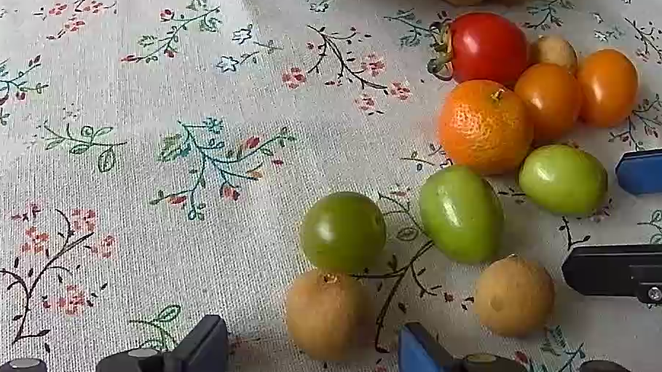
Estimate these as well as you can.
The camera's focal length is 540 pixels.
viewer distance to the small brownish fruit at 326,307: 0.15 m.
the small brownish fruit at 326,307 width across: 0.02 m.
